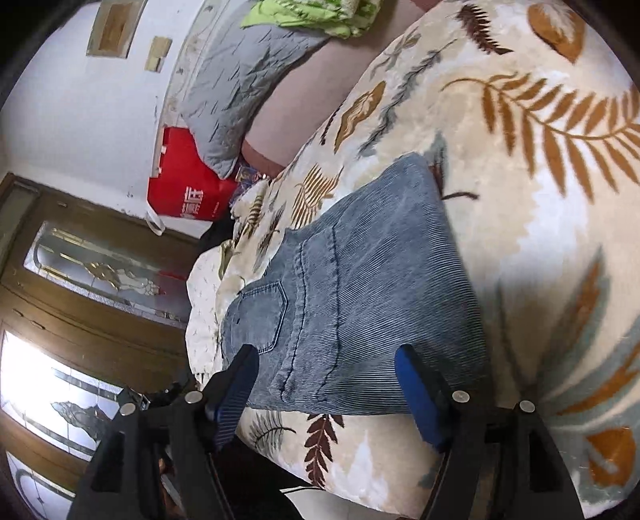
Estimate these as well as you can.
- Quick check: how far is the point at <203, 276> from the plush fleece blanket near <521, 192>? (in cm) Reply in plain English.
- The straight-line distance between the point at <203, 276> and the plush fleece blanket near <521, 192> is 85.0 cm.
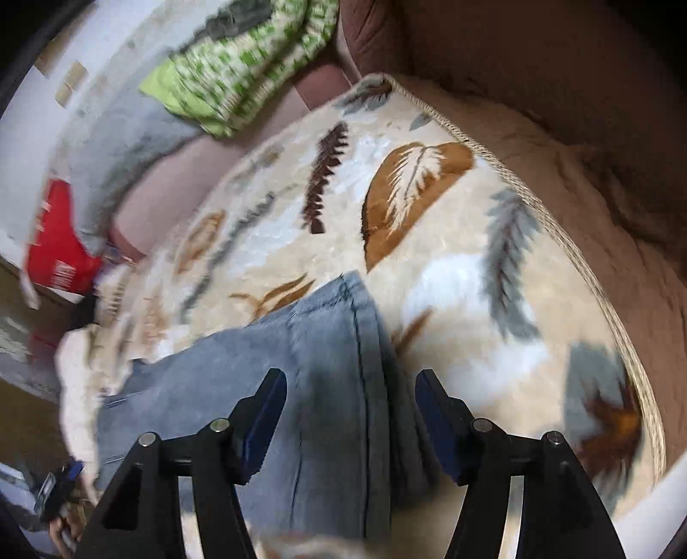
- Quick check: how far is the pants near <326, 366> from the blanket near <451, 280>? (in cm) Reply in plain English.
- The straight-line distance between the pants near <326, 366> and the blanket near <451, 280> is 10.6 cm.
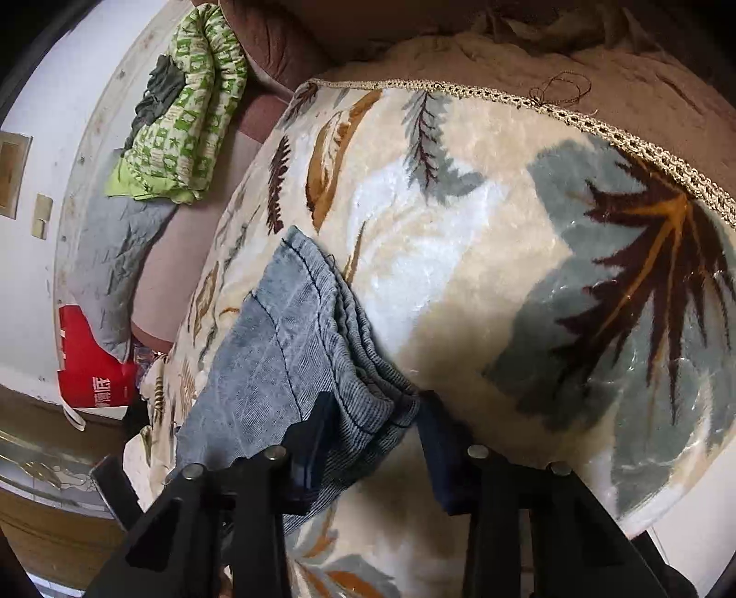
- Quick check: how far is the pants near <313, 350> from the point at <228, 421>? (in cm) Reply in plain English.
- The straight-line distance between the pants near <313, 350> and the point at <228, 421> is 14.2 cm.
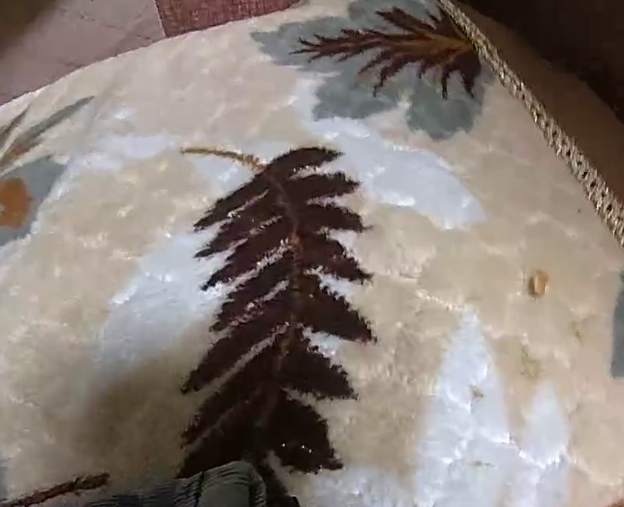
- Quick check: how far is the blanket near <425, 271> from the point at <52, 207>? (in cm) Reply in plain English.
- The straight-line distance between the blanket near <425, 271> and the point at <52, 207> is 14.8 cm.
